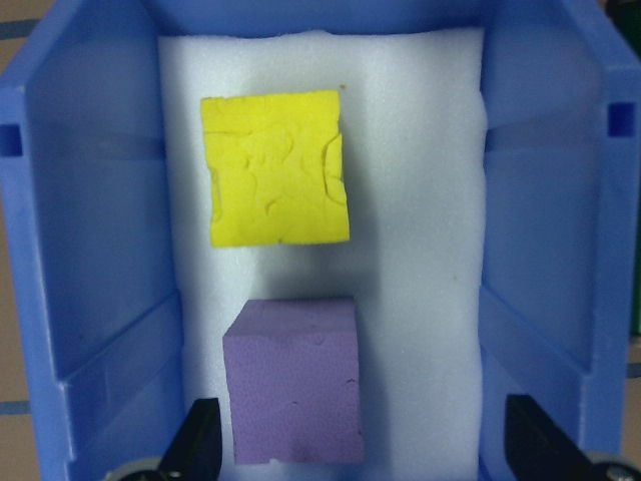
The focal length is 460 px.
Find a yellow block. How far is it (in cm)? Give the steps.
Pixel: (275, 168)
Edges: (269, 94), (280, 243)
Size in the image = √((280 - 269)² + (243 - 94)²) = 149 px
True size ≈ 6.1 cm
Depth = focal length · true size / size in the image = 460 · 6.1 / 149 = 18.8 cm
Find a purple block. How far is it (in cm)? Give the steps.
Pixel: (292, 381)
Edges: (288, 302), (297, 462)
Size in the image = √((297 - 288)² + (462 - 302)²) = 160 px
True size ≈ 7.7 cm
Depth = focal length · true size / size in the image = 460 · 7.7 / 160 = 22.1 cm
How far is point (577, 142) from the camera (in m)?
0.157
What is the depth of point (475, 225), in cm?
25.1
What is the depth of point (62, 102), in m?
0.166
